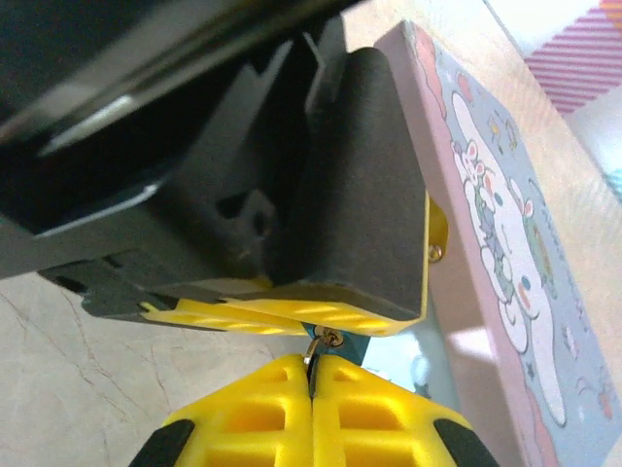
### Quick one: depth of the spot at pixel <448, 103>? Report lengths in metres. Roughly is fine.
about 0.15 meters

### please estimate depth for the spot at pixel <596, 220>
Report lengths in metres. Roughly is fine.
about 0.41 meters

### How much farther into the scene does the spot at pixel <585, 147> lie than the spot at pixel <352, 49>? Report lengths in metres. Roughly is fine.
about 0.17 meters

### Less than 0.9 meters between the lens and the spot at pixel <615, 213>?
yes

